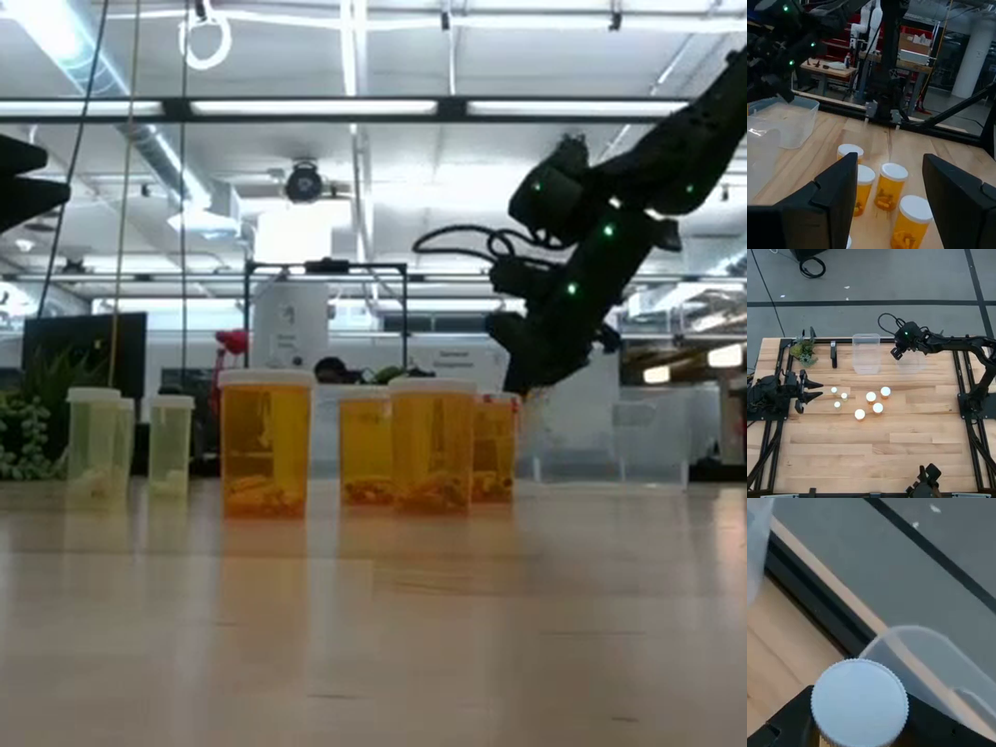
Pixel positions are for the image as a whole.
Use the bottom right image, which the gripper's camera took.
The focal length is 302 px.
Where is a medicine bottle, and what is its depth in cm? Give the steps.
Position in the image: (859, 708)
Edges: (824, 671), (894, 741)
Apparent size = √((894 − 824)² + (741 − 671)²) = 99 px
True size ≈ 2.5 cm
Distance = focal length × true size / apparent size = 302 × 2.5 / 99 = 7.6 cm
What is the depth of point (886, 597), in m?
1.24
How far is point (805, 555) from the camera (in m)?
0.21
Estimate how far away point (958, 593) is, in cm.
130.7
